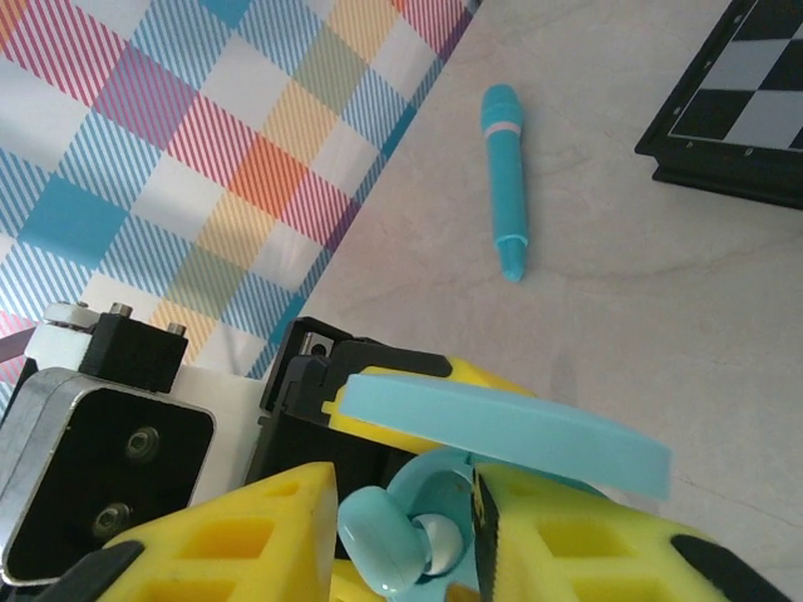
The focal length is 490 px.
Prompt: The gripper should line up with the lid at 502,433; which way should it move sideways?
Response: Right

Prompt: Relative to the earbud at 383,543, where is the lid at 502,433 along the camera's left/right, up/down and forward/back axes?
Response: 1.7 centimetres to the right, 2.7 centimetres up, 2.4 centimetres back

